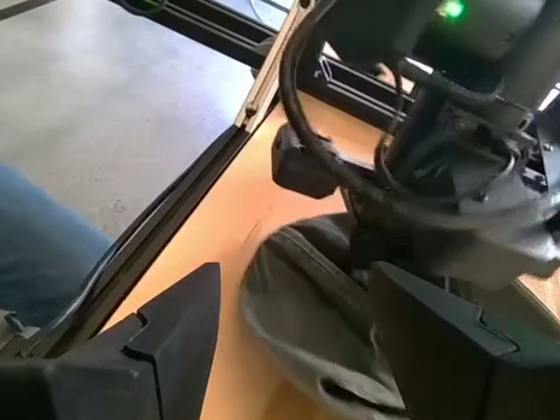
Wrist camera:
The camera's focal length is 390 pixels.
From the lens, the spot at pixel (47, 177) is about 49.3in away.
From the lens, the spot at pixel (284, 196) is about 13.0in away.
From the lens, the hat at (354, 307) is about 10.1in away.
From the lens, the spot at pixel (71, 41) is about 71.0in away.
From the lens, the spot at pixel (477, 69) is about 7.4in away.
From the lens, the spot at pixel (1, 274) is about 16.4in away.
